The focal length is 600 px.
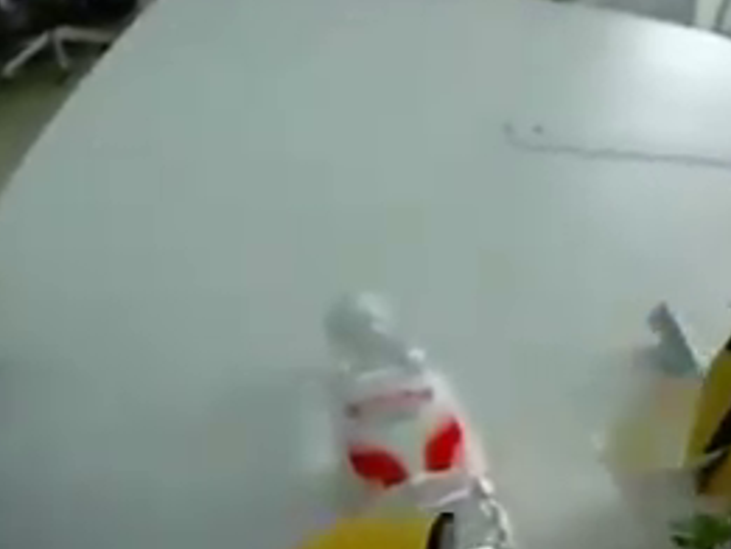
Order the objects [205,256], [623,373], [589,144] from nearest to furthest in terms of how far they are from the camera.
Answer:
[623,373] → [205,256] → [589,144]

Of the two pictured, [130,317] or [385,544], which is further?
[130,317]

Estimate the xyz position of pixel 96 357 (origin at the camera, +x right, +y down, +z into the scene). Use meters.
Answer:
(-0.153, 0.043, 0.304)

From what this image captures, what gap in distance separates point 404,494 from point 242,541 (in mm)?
86

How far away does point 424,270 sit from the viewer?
0.375m

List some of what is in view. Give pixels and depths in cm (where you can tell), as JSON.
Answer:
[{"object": "clear plastic bottle", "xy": [413, 463]}, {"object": "white table", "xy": [298, 191], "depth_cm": 43.4}, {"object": "pale yellow disc", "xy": [648, 427]}, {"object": "small green scrap", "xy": [704, 539], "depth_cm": 17.8}]

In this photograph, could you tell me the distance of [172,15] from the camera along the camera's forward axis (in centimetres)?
73.5

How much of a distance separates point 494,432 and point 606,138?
385mm

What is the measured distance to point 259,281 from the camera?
1.176ft

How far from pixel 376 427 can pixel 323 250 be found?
0.593 feet

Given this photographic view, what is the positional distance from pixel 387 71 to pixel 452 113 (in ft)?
0.366

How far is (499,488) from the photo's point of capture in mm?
258

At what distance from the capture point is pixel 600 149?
1.726 feet

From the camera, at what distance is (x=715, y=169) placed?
1.725 ft

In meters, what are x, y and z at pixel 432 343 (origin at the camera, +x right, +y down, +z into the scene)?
(0.037, 0.038, 0.329)

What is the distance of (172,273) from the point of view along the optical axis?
359 millimetres

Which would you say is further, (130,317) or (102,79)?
(102,79)

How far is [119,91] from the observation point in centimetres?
54.8
